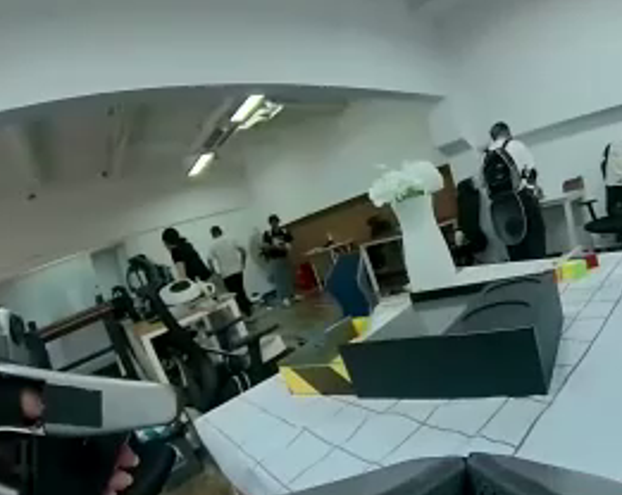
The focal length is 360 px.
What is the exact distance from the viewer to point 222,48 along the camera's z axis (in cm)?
265.5

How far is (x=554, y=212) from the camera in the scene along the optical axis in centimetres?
298.6

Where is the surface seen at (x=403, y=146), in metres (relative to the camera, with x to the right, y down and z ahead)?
(1.090, -1.286, 4.400)

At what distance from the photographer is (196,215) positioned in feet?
20.404

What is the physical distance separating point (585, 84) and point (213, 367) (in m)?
3.694

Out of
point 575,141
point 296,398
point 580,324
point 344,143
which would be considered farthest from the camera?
point 344,143

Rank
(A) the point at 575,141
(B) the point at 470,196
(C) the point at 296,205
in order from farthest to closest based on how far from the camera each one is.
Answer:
(C) the point at 296,205 > (B) the point at 470,196 > (A) the point at 575,141

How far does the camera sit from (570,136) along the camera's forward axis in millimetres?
2842

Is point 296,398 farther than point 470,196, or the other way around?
point 470,196

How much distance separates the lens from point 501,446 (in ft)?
0.827

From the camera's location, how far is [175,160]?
616.3cm

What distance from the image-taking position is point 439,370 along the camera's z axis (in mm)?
366

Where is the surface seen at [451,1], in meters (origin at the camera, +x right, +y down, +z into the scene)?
(1.321, -2.841, 3.493)

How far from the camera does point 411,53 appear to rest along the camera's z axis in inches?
140.17

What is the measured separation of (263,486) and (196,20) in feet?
9.793

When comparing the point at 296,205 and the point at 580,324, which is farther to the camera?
the point at 296,205

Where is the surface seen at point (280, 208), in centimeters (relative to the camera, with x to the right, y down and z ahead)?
(-51.9, -64.7, 634.4)

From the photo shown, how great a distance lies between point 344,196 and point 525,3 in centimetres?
342.8

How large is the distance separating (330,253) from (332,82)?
9.765 ft

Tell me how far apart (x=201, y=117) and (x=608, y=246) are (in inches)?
216.76

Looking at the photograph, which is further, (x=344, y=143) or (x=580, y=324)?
(x=344, y=143)

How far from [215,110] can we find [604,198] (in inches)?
197.11

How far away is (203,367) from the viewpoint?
1.795 meters
